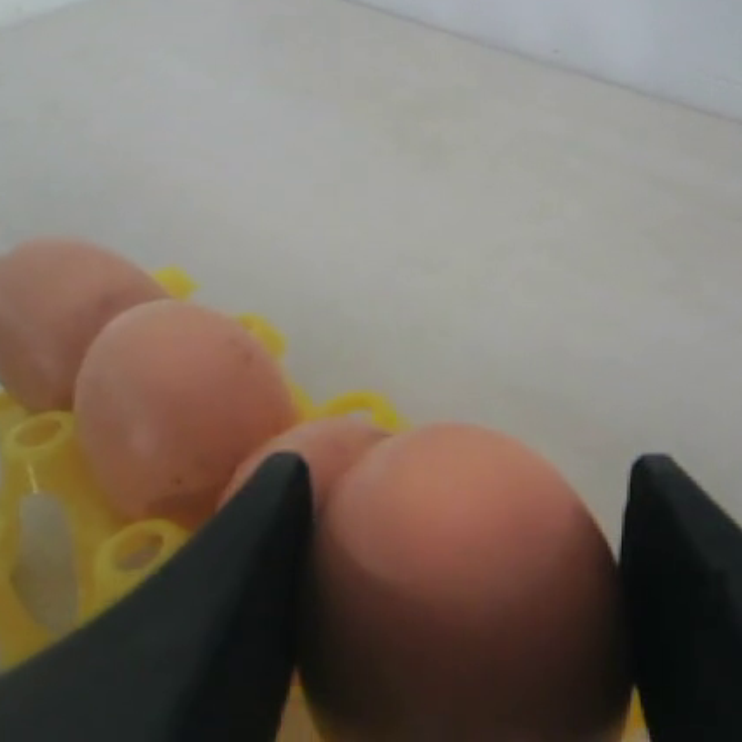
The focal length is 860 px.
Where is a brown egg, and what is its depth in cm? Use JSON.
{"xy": [463, 620], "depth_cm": 8.9}
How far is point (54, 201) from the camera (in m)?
0.395
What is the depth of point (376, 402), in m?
0.255
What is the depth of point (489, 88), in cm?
42.9
